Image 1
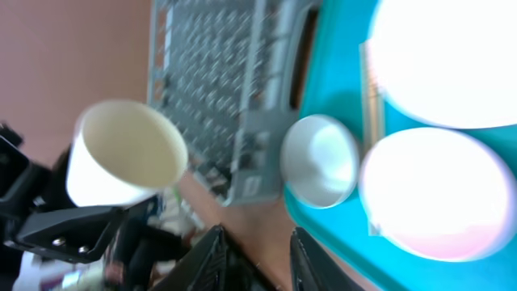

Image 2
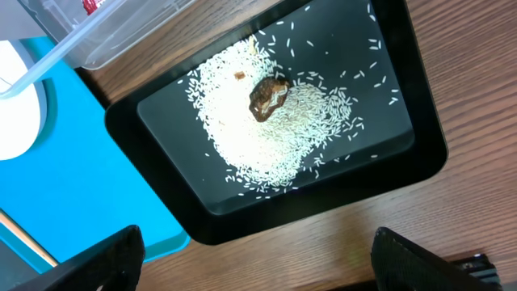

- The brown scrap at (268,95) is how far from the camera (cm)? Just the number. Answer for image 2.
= 23.3
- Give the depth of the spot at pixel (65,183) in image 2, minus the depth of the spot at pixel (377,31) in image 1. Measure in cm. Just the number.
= 4.8
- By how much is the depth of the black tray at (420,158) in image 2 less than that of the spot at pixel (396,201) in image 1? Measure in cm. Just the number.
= 3.8
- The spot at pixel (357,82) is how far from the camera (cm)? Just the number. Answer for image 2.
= 23.7
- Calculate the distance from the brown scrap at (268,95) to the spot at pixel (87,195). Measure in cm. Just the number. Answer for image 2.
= 28.7
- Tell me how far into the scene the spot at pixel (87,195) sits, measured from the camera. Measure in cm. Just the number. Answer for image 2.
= 34.8
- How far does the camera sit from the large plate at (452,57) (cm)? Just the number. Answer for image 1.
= 25.1
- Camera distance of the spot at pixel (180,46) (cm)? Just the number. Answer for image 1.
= 70.8
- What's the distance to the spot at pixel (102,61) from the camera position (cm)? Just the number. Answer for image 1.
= 75.1
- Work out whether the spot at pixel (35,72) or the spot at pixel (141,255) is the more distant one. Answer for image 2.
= spot at pixel (35,72)
